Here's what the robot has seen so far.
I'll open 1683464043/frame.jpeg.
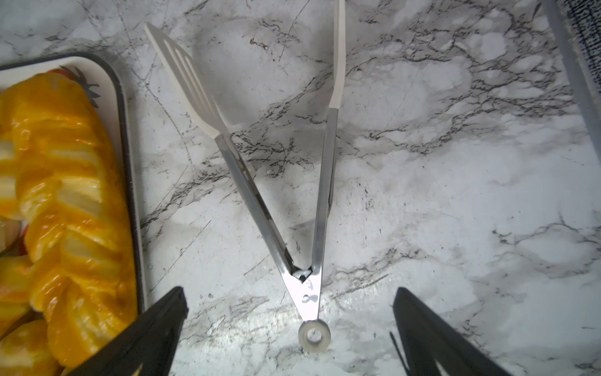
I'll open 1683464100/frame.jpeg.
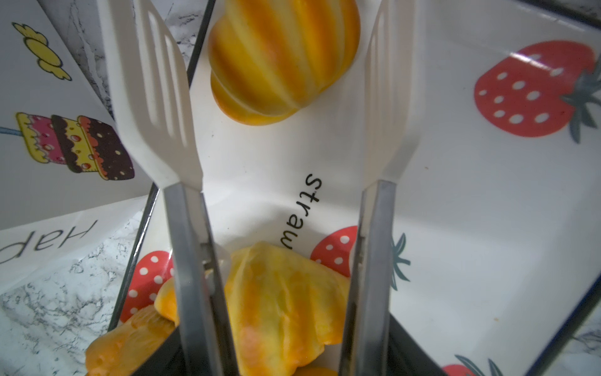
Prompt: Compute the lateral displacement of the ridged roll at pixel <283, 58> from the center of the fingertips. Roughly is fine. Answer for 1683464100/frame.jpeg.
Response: 1 cm to the left

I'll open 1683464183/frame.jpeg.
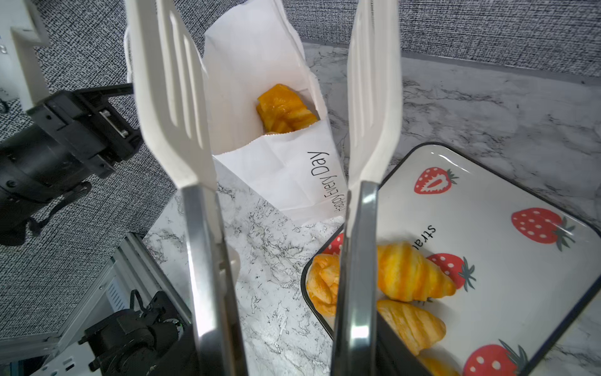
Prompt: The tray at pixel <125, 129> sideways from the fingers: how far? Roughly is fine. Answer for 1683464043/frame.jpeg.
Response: 16 cm to the left

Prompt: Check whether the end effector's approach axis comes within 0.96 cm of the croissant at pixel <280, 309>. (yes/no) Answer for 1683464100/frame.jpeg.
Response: No

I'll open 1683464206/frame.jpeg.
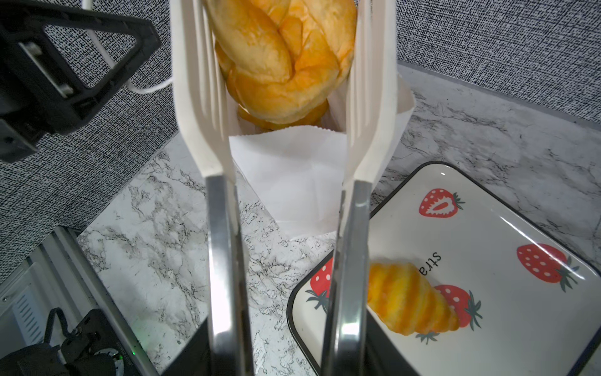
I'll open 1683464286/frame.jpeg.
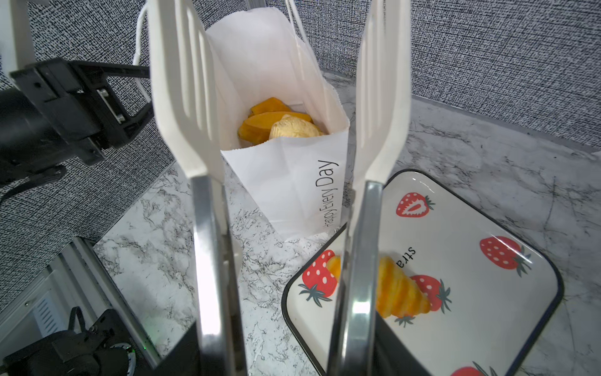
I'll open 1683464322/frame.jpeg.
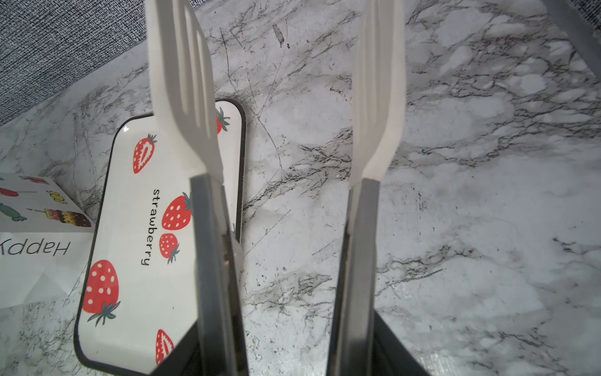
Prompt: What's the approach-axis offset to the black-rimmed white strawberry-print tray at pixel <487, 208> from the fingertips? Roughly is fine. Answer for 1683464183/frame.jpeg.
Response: ~22 cm

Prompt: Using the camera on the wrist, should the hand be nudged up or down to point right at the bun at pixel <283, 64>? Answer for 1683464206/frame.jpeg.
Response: Up

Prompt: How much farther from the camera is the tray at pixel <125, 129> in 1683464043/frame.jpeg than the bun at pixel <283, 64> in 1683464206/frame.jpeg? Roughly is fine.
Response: 9 cm

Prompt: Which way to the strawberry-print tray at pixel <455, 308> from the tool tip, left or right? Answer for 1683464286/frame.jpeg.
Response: Right

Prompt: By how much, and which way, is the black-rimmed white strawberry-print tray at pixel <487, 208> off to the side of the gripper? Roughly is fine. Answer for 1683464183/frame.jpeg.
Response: 30 cm to the right

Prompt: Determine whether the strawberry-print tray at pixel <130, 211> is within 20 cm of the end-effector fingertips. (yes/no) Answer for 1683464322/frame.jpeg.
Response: No

